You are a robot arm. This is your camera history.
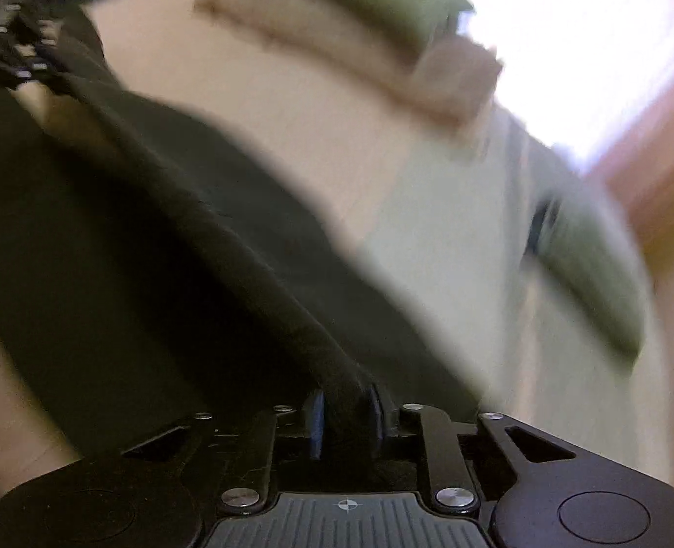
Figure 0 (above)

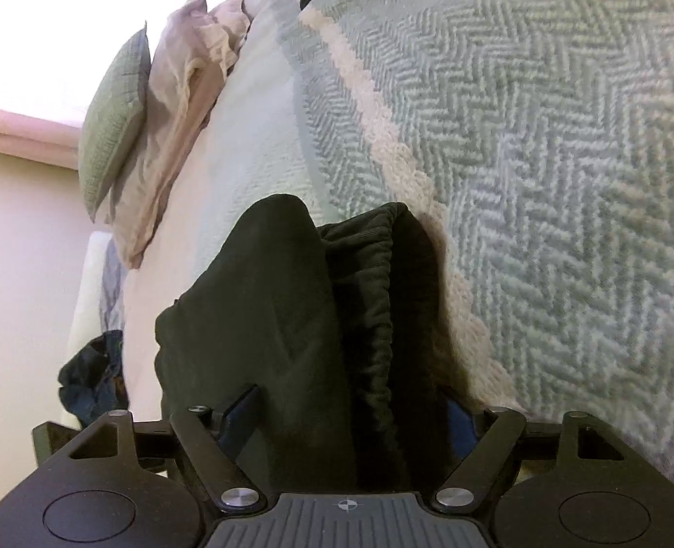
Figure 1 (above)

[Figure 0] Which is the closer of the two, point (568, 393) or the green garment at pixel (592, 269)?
Point (568, 393).

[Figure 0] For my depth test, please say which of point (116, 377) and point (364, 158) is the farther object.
Point (364, 158).

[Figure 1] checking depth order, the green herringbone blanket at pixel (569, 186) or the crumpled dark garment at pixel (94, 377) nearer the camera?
The green herringbone blanket.

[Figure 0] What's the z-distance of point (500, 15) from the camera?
124.8 centimetres.

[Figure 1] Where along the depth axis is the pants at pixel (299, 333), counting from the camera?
11.2 centimetres.

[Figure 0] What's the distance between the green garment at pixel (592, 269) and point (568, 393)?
26.2 centimetres.

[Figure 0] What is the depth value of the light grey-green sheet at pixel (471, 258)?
49.5 centimetres.

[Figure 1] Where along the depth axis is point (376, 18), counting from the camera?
23.2 centimetres.

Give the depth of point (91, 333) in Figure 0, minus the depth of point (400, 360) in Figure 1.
9.2 centimetres.

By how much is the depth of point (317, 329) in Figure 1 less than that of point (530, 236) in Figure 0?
51.6 centimetres.

